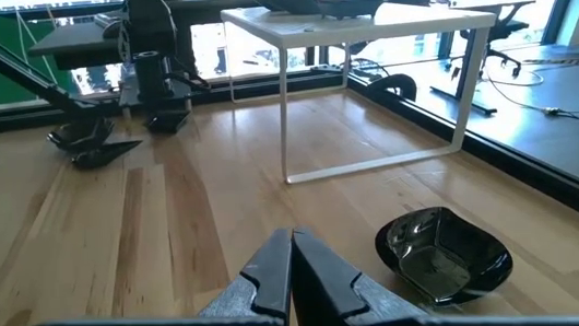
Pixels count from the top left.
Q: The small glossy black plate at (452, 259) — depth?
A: 26.7 centimeters
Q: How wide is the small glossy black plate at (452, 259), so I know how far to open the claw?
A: 7.8 centimeters
